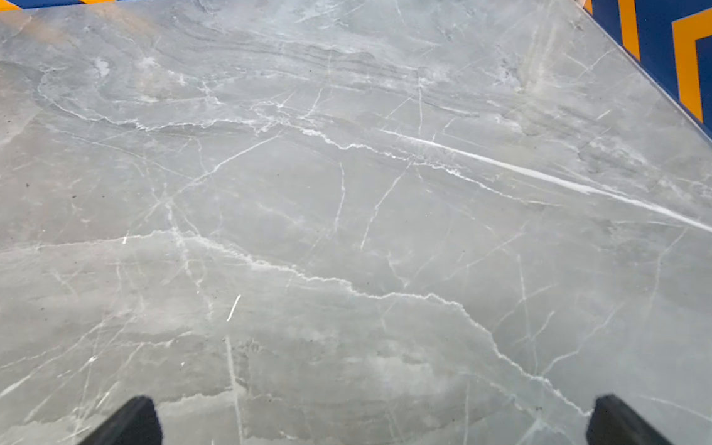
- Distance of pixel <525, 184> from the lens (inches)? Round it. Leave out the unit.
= 9
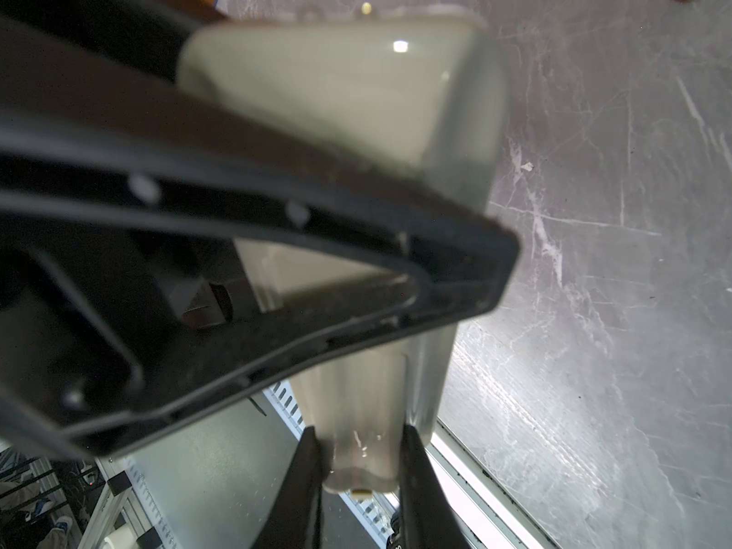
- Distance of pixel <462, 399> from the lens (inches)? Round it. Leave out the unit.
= 10
